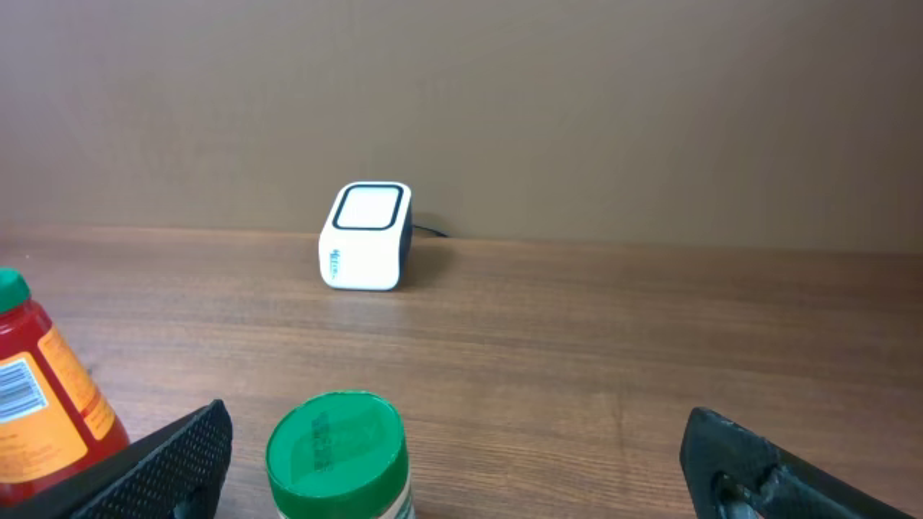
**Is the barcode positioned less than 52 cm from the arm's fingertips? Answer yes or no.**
Yes.

